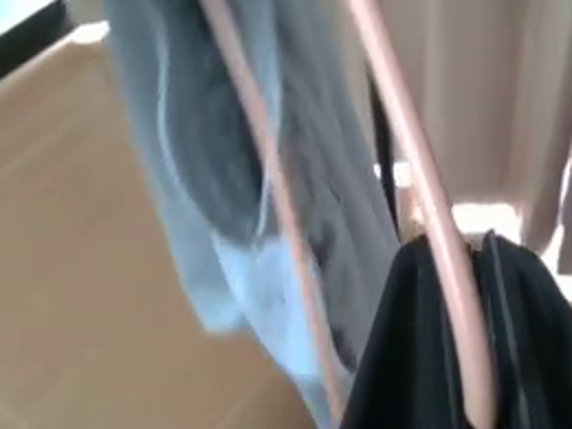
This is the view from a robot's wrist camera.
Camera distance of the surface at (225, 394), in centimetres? 122.0 cm
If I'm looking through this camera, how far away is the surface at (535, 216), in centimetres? 116.5 cm
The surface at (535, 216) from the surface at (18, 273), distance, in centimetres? 99.2 cm
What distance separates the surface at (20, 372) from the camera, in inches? 53.3 in
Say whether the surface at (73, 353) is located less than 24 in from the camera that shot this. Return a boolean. false
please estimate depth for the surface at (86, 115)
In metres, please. 1.723 m
